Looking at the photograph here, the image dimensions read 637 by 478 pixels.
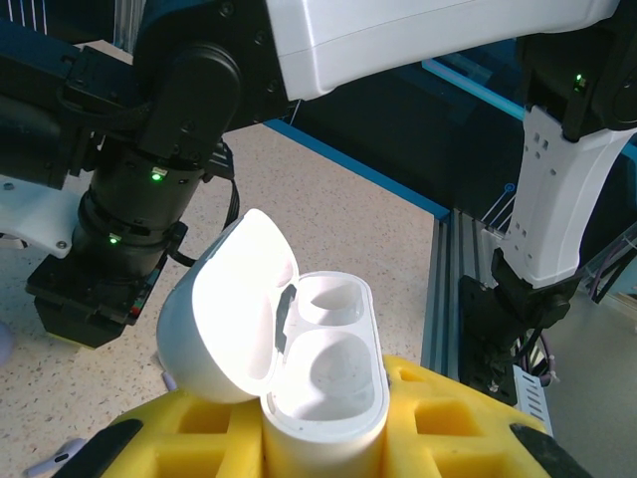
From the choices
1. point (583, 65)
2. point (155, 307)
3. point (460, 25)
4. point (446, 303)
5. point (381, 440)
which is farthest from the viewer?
point (446, 303)

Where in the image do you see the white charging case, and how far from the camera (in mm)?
(333,393), 66 mm

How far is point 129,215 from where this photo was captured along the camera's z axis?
0.222 meters

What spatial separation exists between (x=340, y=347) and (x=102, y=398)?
29.3 centimetres

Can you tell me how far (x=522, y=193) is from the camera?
35.1 cm

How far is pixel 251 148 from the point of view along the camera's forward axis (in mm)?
638

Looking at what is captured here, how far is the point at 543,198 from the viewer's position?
326 millimetres

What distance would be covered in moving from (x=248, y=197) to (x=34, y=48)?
1.207 feet

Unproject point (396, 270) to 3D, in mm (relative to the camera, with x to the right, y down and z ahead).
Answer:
(111, 45, 550)

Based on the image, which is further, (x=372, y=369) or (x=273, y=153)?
(x=273, y=153)

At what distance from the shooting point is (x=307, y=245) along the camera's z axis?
51.4cm

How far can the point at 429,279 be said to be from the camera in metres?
0.569

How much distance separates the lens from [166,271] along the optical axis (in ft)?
1.311

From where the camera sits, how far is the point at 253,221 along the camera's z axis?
0.090 metres

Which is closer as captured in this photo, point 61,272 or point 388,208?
point 61,272

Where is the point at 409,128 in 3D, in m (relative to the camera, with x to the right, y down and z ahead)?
(0.168, -0.202, 0.714)

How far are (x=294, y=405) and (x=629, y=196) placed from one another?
31.17 inches

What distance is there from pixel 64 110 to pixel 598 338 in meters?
0.765
